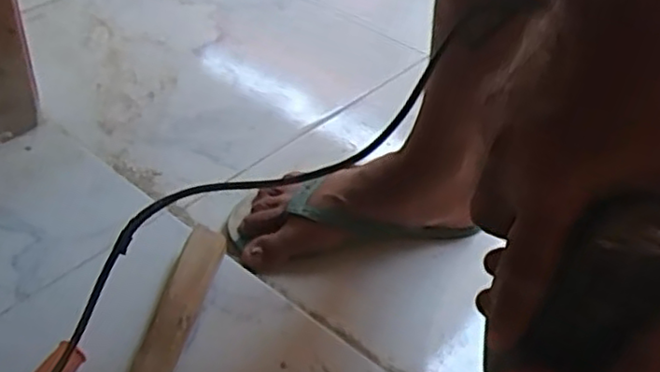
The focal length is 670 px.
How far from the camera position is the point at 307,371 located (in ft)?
1.847

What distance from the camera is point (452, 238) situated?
27.74 inches

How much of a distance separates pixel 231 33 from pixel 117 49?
0.172 meters

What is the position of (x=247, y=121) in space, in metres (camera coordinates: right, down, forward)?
(-0.104, -0.081, 0.837)

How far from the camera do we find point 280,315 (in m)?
0.598

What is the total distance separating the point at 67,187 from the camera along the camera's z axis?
0.703 metres

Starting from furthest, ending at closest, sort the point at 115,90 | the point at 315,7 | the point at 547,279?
1. the point at 315,7
2. the point at 115,90
3. the point at 547,279

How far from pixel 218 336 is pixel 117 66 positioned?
0.476m

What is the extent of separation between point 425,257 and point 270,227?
15.9cm

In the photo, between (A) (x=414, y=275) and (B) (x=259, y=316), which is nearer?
(B) (x=259, y=316)

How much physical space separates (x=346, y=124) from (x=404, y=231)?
210 millimetres

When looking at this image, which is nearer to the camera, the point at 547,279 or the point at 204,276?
the point at 547,279

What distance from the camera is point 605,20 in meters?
0.305

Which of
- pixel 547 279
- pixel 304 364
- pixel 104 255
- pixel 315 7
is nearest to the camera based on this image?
pixel 547 279

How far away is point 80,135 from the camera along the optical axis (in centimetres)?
76.7

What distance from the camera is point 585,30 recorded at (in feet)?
1.009

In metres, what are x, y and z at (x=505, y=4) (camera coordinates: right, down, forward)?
(0.117, -0.123, 0.481)

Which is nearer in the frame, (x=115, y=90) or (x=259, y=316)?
(x=259, y=316)

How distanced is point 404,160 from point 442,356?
0.178 meters

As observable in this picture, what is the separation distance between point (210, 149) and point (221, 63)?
0.191 m

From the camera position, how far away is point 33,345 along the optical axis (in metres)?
0.548

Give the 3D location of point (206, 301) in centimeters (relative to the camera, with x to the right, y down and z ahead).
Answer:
(-11.2, 10.5, 59.7)

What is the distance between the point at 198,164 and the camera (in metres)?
0.757
